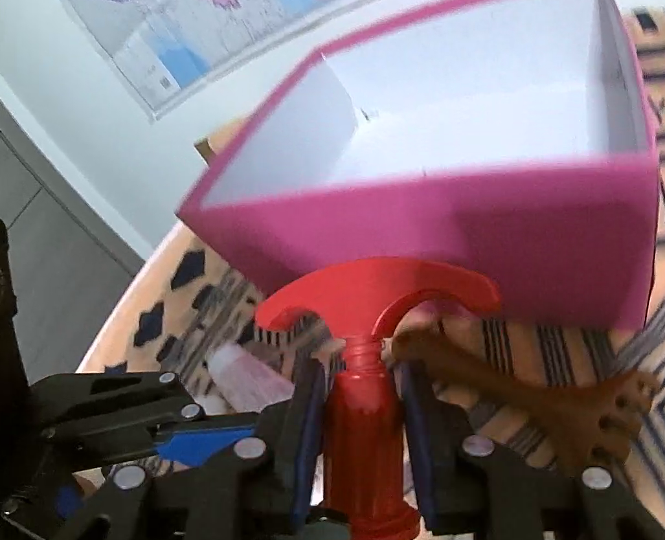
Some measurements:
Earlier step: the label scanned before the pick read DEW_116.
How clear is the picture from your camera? It is fairly well lit but a little soft and grainy.
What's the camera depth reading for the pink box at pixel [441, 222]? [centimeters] approximately 15.2cm
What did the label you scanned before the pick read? DEW_116
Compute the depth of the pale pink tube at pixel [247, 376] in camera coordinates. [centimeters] approximately 24.0cm
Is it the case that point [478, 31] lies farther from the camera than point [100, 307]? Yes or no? no
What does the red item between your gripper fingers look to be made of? shiny plastic
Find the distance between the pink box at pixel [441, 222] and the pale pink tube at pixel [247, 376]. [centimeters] approximately 15.6cm
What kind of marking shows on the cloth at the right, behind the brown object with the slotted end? dark stripes
